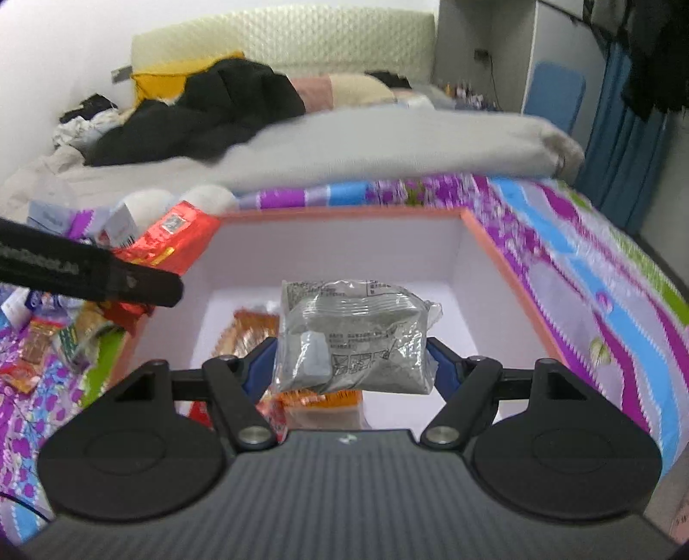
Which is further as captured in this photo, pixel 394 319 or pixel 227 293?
pixel 227 293

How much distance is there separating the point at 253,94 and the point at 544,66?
1.497 metres

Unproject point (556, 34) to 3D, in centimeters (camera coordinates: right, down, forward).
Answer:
(116.9, -130.9, 115.4)

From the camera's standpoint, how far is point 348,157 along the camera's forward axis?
0.603 m

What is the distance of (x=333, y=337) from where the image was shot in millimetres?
125

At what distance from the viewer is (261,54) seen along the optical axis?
4.724ft

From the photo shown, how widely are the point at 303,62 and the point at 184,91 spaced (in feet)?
3.300

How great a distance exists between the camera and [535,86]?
1.323 m

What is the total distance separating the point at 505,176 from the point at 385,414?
655 millimetres

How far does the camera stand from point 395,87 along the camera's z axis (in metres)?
1.167

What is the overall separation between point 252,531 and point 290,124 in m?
0.897

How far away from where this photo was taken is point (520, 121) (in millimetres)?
784

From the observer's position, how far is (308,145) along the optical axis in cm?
66.8

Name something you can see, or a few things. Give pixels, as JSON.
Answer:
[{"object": "grey clear-wrapped packet", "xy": [351, 340]}]

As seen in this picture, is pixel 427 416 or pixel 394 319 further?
pixel 427 416

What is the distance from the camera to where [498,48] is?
1.487m

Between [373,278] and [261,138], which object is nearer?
[373,278]

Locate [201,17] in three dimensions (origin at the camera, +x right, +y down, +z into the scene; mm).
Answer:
(-843, -1418, 1255)
